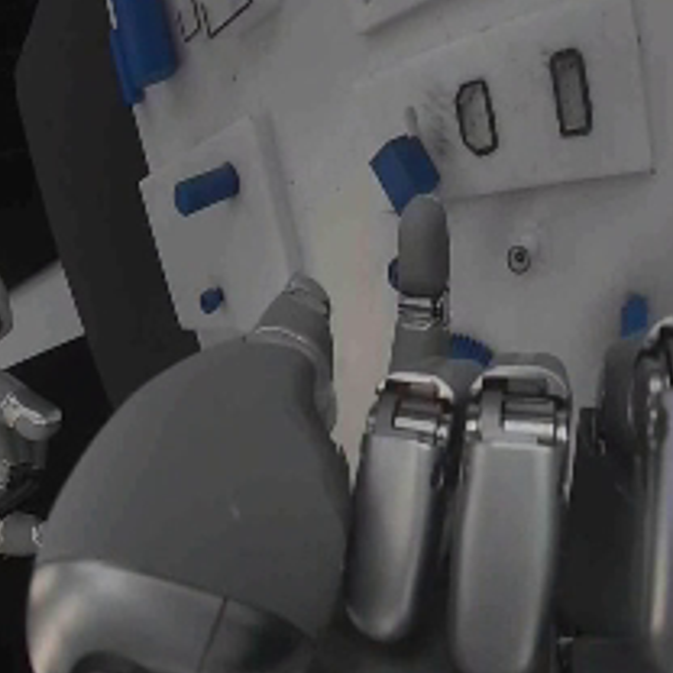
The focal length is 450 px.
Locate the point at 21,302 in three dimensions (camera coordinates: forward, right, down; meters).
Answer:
(1.315, -1.109, -0.088)

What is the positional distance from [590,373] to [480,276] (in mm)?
57

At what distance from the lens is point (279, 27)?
200 millimetres

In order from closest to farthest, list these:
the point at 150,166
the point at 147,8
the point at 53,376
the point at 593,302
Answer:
the point at 593,302 → the point at 147,8 → the point at 150,166 → the point at 53,376

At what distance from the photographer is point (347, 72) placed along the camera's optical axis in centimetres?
18.6

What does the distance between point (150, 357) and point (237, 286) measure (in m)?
0.24

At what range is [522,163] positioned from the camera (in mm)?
147

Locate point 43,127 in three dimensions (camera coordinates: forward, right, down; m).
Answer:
(0.473, -0.381, -0.215)

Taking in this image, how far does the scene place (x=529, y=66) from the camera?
0.431 feet

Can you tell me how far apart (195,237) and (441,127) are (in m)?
0.19

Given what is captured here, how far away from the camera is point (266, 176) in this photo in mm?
229

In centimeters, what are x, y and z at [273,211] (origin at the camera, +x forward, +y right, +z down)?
(23.4, -3.4, -5.4)

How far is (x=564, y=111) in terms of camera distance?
0.426 ft

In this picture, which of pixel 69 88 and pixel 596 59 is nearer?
pixel 596 59

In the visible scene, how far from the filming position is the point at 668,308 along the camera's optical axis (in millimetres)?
134

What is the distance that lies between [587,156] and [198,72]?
224 millimetres

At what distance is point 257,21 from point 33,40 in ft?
1.40

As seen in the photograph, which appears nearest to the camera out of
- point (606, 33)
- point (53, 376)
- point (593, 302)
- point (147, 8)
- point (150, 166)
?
point (606, 33)

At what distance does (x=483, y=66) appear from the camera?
14.2cm

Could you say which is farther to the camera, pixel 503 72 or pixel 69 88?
pixel 69 88

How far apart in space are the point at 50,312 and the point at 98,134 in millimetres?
1307

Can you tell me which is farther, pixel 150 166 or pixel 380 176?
pixel 150 166

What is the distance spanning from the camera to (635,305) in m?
0.14
